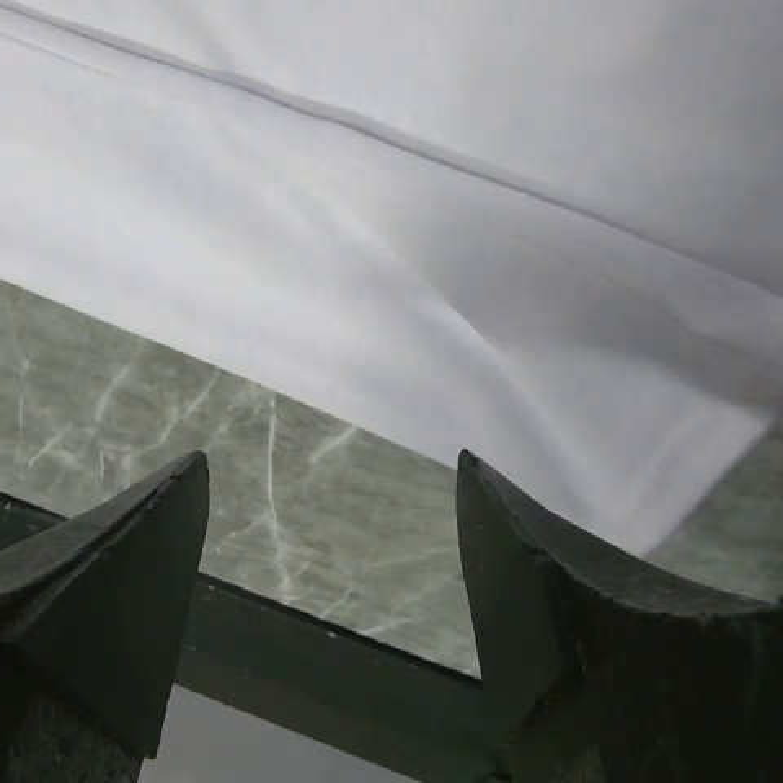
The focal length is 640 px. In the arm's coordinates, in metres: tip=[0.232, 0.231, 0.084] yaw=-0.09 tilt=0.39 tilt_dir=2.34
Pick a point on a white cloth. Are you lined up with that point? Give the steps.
White cloth: at (421, 300)
Where the gripper would land: (403, 322)
Gap right in the picture: about 0.005 m
Gap up in the picture: about 0.009 m
Picture right, in the arm's axes = (cos(yaw), sin(yaw)) = (cos(-0.09), sin(-0.09)) = (0.996, -0.090)
Picture up, in the arm's axes = (-sin(yaw), cos(yaw)) = (0.090, 0.996)
Move = gap right * picture right + gap up * picture up = 0.005 * (0.996, -0.090) + 0.009 * (0.090, 0.996) = (0.006, 0.009) m
Target = tip + move = (0.232, 0.231) + (0.006, 0.009) = (0.238, 0.240) m
Length of the move = sqrt(0.006^2 + 0.009^2) = 0.011 m
Lined up (within 0.02 m)? 0.011 < 0.02, so yes
